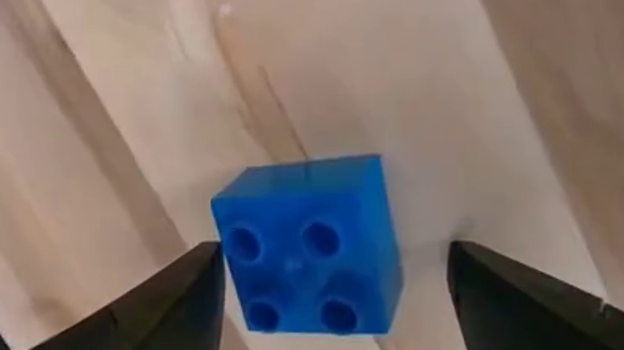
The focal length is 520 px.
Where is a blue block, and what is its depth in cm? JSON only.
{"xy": [303, 217], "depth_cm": 9.4}
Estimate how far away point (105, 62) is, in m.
0.126
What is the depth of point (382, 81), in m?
0.105
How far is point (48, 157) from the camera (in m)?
0.145
